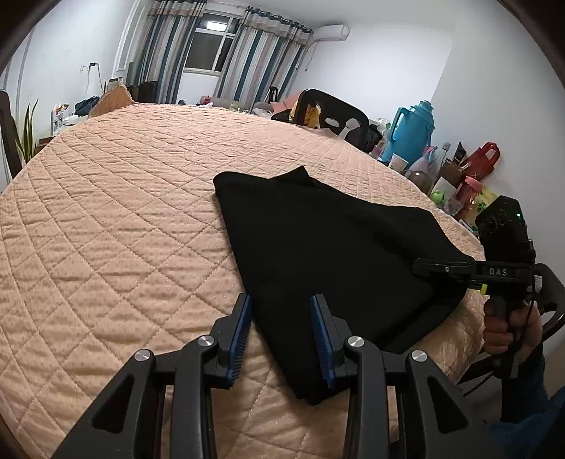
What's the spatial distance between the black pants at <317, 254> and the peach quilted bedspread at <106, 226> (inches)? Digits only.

6.7

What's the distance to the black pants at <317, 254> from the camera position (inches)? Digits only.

6.7

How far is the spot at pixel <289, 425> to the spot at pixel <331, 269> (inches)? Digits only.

4.4

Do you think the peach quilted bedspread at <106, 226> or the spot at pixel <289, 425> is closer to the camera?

spot at pixel <289, 425>

